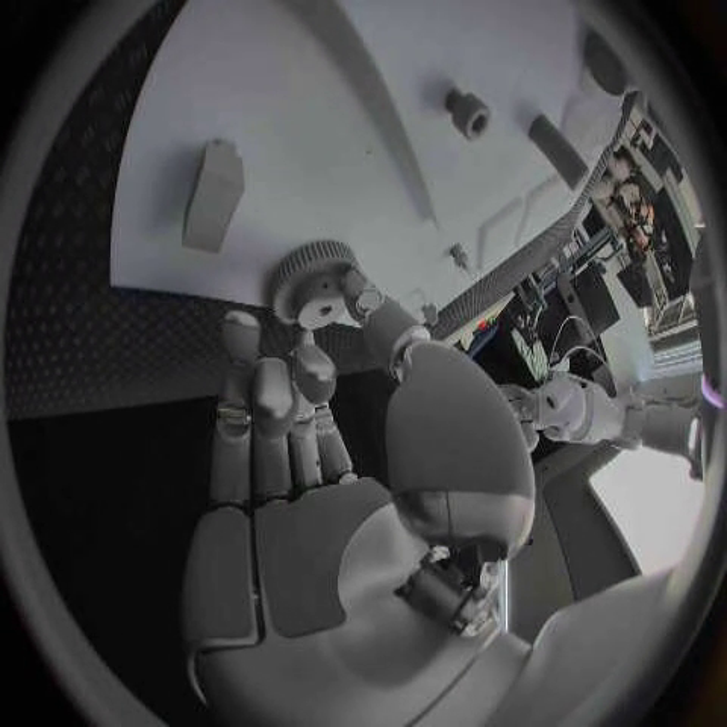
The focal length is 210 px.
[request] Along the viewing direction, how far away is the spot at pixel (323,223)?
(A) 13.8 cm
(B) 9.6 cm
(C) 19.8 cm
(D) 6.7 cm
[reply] B
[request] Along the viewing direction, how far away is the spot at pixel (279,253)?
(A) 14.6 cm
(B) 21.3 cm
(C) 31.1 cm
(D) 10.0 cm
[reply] D
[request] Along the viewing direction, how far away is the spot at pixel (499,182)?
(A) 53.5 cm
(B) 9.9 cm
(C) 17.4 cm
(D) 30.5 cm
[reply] B
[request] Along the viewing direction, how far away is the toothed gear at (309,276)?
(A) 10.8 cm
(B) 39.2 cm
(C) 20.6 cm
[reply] A
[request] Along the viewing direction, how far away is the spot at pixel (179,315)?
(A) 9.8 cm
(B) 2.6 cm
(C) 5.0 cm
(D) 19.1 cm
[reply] A
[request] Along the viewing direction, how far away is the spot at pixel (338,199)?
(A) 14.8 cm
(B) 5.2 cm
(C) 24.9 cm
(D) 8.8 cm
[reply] D
